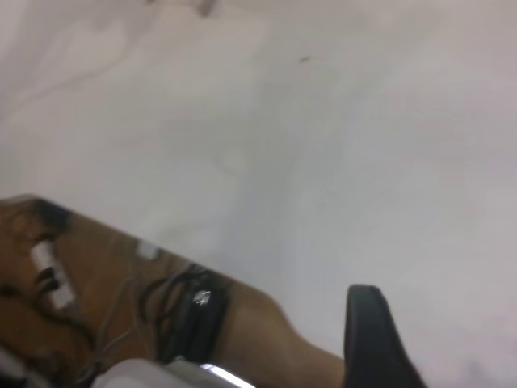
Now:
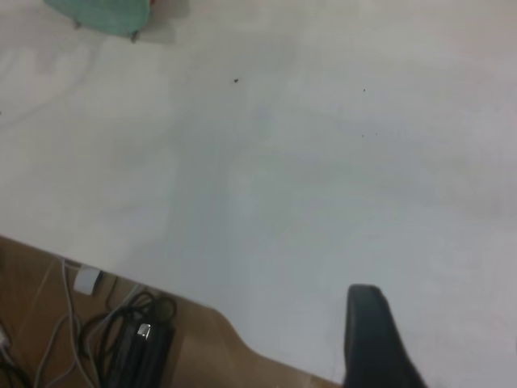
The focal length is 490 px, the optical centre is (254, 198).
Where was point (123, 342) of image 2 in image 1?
[182, 307]
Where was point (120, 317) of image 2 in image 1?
[179, 283]
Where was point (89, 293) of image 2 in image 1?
[150, 257]
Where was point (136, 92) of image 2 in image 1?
[200, 67]
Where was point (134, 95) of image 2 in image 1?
[198, 70]
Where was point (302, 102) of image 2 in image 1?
[372, 80]
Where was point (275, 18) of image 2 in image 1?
out of view
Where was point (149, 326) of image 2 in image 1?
[206, 292]
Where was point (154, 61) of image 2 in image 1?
[219, 34]
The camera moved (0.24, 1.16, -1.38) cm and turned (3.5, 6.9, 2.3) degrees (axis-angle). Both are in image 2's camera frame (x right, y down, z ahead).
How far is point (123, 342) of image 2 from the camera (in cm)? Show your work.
Same point in image 1: (182, 307)
Lens distortion: small
Without the rotation = (182, 307) rotated by (-3.5, -6.9, -2.3) degrees = (124, 346)
Parallax in y = 346 − 342 = 4 px, too small to triangulate
Depth by eye ≈ 144.7 cm
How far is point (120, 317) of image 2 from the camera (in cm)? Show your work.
Same point in image 1: (179, 283)
Lens distortion: small
Without the rotation = (179, 283) rotated by (-3.5, -6.9, -2.3) degrees = (120, 321)
Parallax in y = 321 − 317 = 4 px, too small to triangulate
Depth by eye ≈ 153.5 cm
